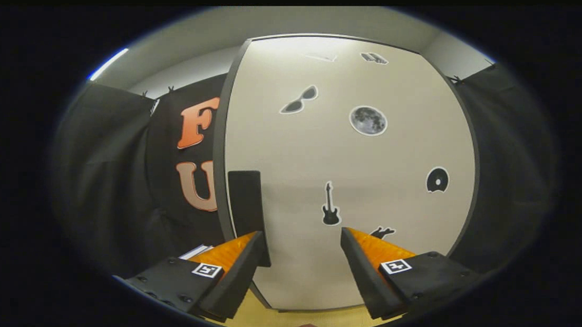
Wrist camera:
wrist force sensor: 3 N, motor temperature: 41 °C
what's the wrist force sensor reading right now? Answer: the wrist force sensor reads 3 N.
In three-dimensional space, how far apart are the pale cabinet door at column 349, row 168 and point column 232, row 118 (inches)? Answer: The pale cabinet door at column 349, row 168 and point column 232, row 118 are 6.0 inches apart.
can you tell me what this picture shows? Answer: a fisheye view of a gripper with two orange and black fingers in front of a pale panel decorated with stickers, including a guitar, sunglasses and a moon.
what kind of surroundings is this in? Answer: it's indoors, with dark curtains hanging on both sides and a pale wall behind.
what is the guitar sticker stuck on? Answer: the pale beige panel
